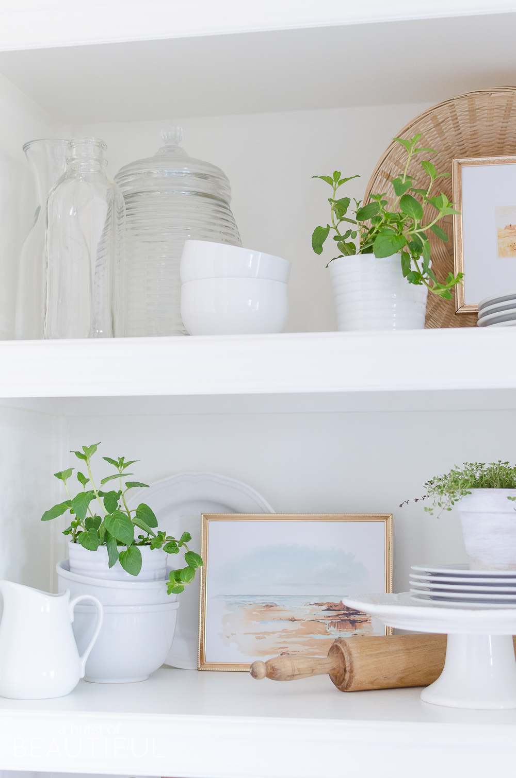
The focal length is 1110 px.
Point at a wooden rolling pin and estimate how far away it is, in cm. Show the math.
Location: (366, 662)
Edge pixels: (250, 671), (444, 657)
Apparent size = √((444 - 250)² + (671 - 657)²) = 195 px
Actual size ≈ 23.1 cm
Depth = focal length × actual size / apparent size = 1110 × 23.1 / 195 = 131.5 cm
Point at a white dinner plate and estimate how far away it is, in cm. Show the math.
Location: (186, 516)
Edge pixels: (179, 666), (201, 472)
Apparent size = √((201 - 179)² + (666 - 472)²) = 195 px
Actual size ≈ 27.0 cm
Depth = focal length × actual size / apparent size = 1110 × 27.0 / 195 = 153.7 cm
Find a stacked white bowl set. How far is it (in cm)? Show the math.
Location: (123, 613)
Edge pixels: (98, 549), (143, 680)
Apparent size = √((143 - 98)² + (680 - 549)²) = 139 px
Actual size ≈ 17.0 cm
Depth = focal length × actual size / apparent size = 1110 × 17.0 / 139 = 135.8 cm
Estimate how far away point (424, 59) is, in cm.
141.3
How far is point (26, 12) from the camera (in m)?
1.353
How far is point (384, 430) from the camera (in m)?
1.532
